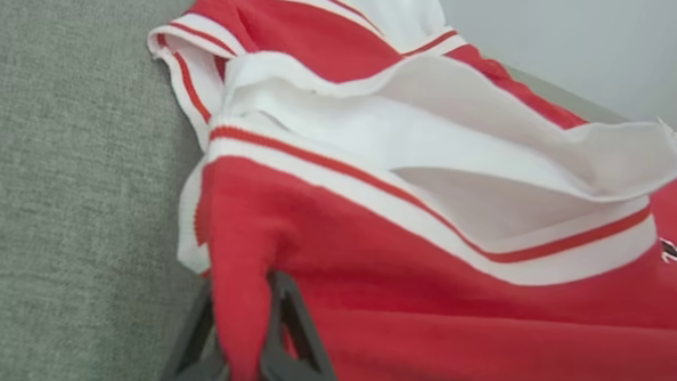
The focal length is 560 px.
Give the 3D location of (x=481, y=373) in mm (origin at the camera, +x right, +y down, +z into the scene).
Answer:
(33, 43, 135)

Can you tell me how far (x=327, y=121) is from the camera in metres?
0.157

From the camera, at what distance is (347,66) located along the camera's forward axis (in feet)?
0.806

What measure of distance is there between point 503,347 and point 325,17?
0.560 feet

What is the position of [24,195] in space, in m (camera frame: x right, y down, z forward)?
(-0.079, 0.001, 0.129)

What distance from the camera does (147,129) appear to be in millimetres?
168

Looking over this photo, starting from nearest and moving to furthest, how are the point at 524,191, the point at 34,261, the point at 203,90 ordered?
the point at 34,261, the point at 524,191, the point at 203,90

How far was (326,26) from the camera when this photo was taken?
0.257 metres

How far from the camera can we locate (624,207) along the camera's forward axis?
16.6 cm

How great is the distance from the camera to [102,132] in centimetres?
15.7

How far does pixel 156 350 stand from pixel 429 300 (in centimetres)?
6.7

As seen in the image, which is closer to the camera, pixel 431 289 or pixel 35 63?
pixel 431 289

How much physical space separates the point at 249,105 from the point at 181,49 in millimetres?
63

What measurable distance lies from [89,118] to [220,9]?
87 mm

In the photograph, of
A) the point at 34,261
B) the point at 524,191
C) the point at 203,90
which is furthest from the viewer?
the point at 203,90

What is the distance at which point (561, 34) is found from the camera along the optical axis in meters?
0.693

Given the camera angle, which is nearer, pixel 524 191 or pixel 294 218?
pixel 294 218

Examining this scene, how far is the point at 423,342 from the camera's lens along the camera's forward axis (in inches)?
5.07

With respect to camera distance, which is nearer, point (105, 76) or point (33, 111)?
point (33, 111)

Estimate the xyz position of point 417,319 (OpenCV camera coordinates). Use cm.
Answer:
(1.7, 2.9, 13.0)

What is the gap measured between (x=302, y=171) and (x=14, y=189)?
73 millimetres

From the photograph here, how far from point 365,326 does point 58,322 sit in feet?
0.223

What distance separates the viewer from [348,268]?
0.423ft
